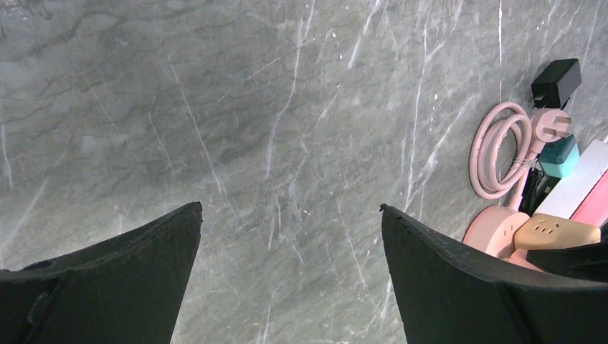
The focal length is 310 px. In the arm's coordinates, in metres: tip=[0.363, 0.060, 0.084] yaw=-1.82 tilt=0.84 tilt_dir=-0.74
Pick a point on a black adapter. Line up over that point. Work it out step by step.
Black adapter: at (556, 84)
Spot straight below the gripper: (244, 182)
Gap right in the picture ~ 0.344 m
Gap up in the picture ~ 0.084 m
Picture right, in the arm's axes = (cos(yaw), sin(yaw)) = (cos(-1.82), sin(-1.82)) = (-0.247, -0.969)
Picture up, in the arm's axes = (-sin(yaw), cos(yaw)) = (0.969, -0.247)
Move = gap right * picture right + gap up * picture up = 0.344 * (-0.247, -0.969) + 0.084 * (0.969, -0.247) = (-0.004, -0.354) m
Goal = tip + move = (0.363, 0.060) + (-0.004, -0.354) = (0.359, -0.294) m
Distance to move = sqrt((-0.004)**2 + (-0.354)**2) = 0.354 m
Lined up before moving (within 0.02 m)? 0.354 >= 0.02, so no
